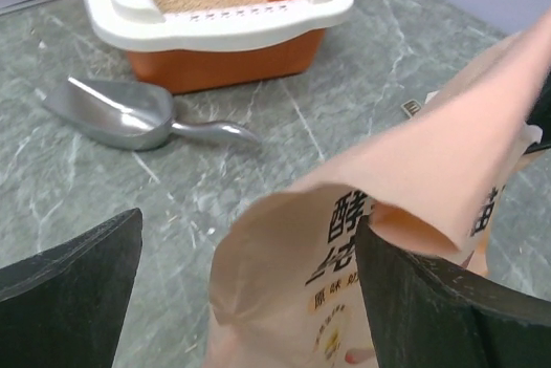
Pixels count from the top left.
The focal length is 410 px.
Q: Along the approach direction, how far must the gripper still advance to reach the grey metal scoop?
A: Around 24.6 centimeters.
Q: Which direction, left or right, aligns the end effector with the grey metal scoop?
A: Left.
